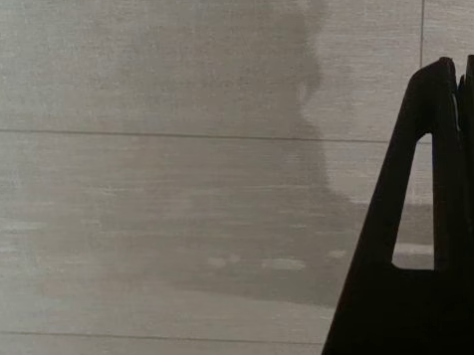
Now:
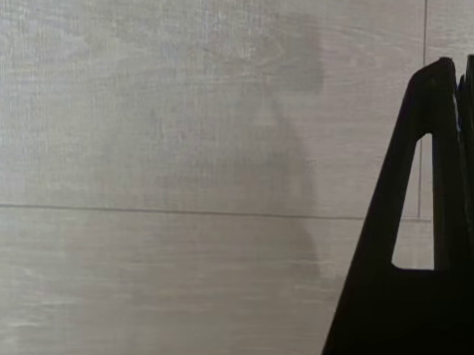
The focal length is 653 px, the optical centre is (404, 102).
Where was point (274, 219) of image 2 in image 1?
[252, 142]
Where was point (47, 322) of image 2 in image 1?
[13, 247]
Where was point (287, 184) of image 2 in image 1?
[264, 104]
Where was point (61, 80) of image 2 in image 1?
out of view
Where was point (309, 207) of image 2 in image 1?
[291, 129]
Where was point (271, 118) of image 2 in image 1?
[240, 29]
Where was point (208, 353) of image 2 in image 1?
[191, 276]
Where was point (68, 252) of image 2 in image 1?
[22, 177]
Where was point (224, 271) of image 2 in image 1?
[200, 197]
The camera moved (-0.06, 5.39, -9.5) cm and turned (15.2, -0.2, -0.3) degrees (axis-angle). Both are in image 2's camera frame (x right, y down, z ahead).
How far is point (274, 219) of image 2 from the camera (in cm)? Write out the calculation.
Match in image 1: (252, 142)
Lens distortion: small
Corrected for the turn = (252, 142) rotated by (-15.2, 0.2, 0.3) degrees = (246, 322)
Parallax in y = 322 − 219 = 103 px
Pixels from centre = 322 − 102 = 220 px
Depth = (focal length × move down − pixels from centre × move ahead) ÷ parallax = (653 × 5.39 − 220 × (-9.5)) ÷ 103 = (3519.67 − (-2090)) ÷ 103 = 5609.67 ÷ 103 = 54.5 cm
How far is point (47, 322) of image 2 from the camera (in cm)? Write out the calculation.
Match in image 1: (13, 247)
Lens distortion: too large to triangulate
Estimated depth ≈ 57.0 cm
